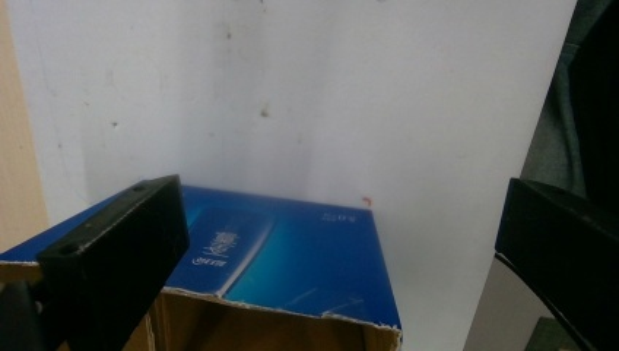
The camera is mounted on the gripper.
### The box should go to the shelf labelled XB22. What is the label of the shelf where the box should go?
XB22

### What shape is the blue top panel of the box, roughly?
Roughly rectangular

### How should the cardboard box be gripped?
Gently, so the cardboard isn't crushed

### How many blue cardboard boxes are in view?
There is one blue cardboard box.

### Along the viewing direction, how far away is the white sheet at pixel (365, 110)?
Around 29.9 centimeters.

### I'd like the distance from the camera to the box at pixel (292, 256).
Around 23.0 centimeters.

